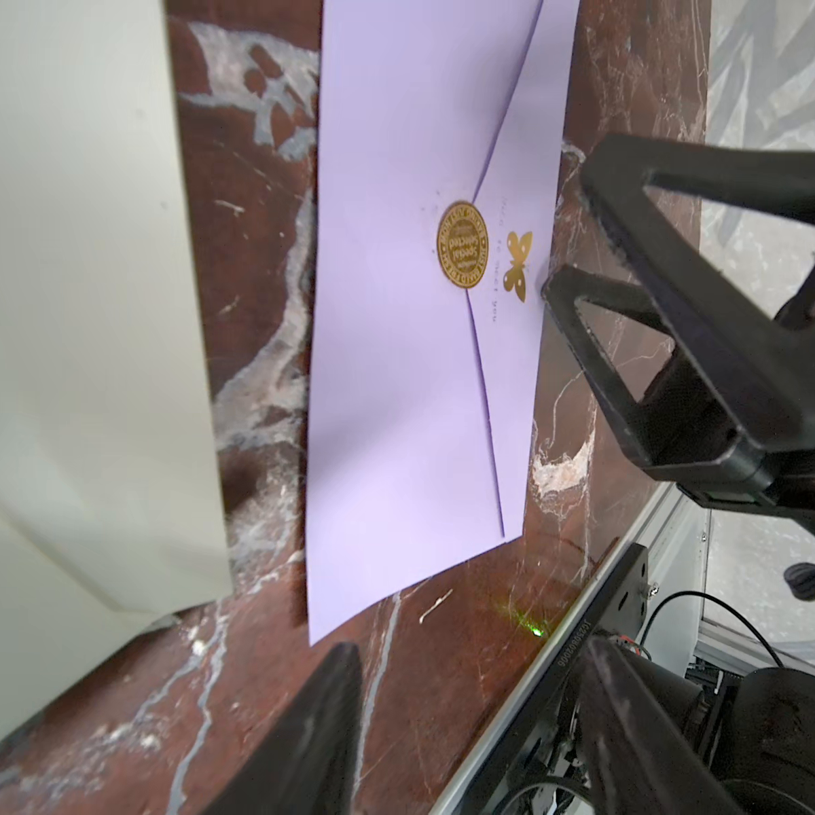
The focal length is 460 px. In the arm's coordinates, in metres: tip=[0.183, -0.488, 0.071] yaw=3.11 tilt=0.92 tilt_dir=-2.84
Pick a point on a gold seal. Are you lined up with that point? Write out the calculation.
Gold seal: at (463, 233)
Going straight down, the gripper lands at: (320, 570)
Gap right in the image ~ 0.060 m
Gap up in the image ~ 0.090 m
Image right, in the arm's axes = (cos(yaw), sin(yaw)) = (cos(3.11), sin(3.11)) = (-1.000, 0.032)
Image up, in the arm's axes = (-sin(yaw), cos(yaw)) = (-0.032, -1.000)
Move = gap right * image right + gap up * image up = 0.060 * (-1.000, 0.032) + 0.090 * (-0.032, -1.000) = (-0.063, -0.088) m
New position = tip + move = (0.183, -0.488) + (-0.063, -0.088) = (0.120, -0.576) m
Length of the move = sqrt((-0.063)**2 + (-0.088)**2) = 0.108 m
Lined up (within 0.02 m)? 0.108 >= 0.02, so no
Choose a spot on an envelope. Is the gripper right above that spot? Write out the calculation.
Envelope: at (445, 77)
Going straight down, the gripper lands at: (320, 570)
Gap right in the image ~ 0.052 m
Gap up in the image ~ 0.132 m
Image right, in the arm's axes = (cos(yaw), sin(yaw)) = (cos(3.11), sin(3.11)) = (-1.000, 0.032)
Image up, in the arm's axes = (-sin(yaw), cos(yaw)) = (-0.032, -1.000)
Move = gap right * image right + gap up * image up = 0.052 * (-1.000, 0.032) + 0.132 * (-0.032, -1.000) = (-0.056, -0.130) m
New position = tip + move = (0.183, -0.488) + (-0.056, -0.130) = (0.127, -0.618) m
Length of the move = sqrt((-0.056)**2 + (-0.130)**2) = 0.142 m
Lined up (within 0.02 m)? 0.142 >= 0.02, so no
